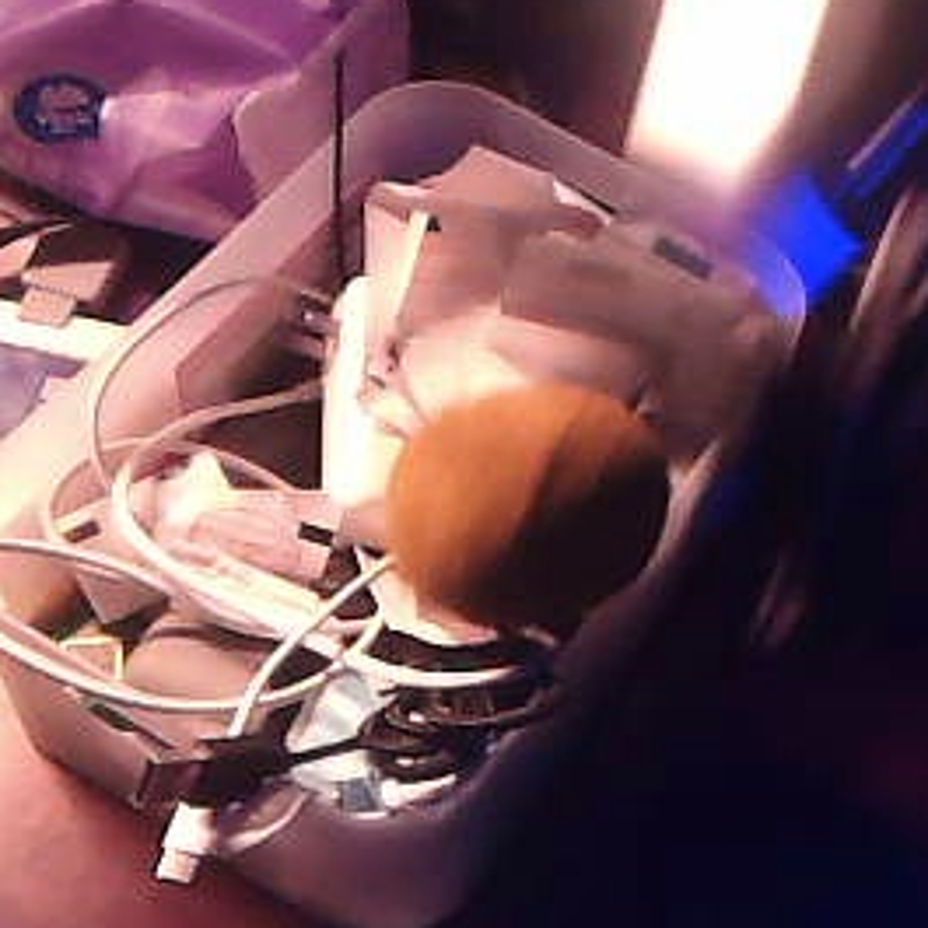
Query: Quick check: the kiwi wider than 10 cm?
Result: nope
